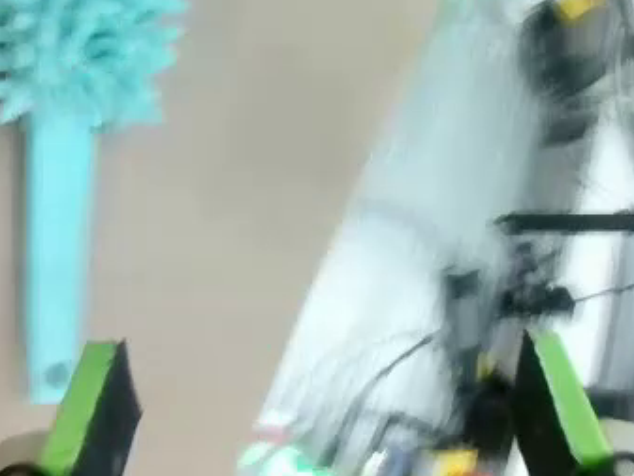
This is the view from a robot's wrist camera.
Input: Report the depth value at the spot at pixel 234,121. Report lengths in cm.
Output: Roughly 40.4 cm.
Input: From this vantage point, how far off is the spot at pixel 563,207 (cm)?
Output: Estimated at 98.8 cm.
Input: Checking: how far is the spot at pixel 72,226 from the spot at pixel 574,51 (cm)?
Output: About 96.1 cm, straight-line.
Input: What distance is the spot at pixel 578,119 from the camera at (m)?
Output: Around 1.038 m.
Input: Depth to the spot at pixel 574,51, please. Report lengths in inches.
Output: The camera is 41.3 in from the spot at pixel 574,51.
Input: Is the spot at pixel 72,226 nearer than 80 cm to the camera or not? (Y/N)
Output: Y
